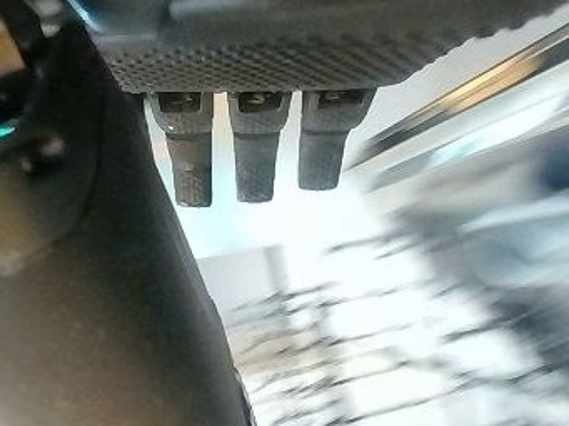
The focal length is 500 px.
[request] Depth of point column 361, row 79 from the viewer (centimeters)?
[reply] From the viewpoint of this photo, point column 361, row 79 is 8.4 cm away.
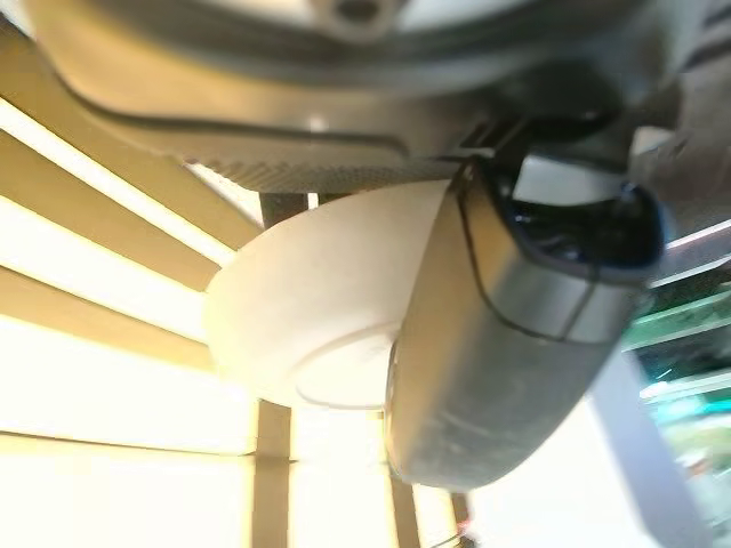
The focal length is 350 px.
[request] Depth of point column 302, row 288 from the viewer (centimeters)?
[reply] From the viewpoint of this photo, point column 302, row 288 is 7.9 cm away.
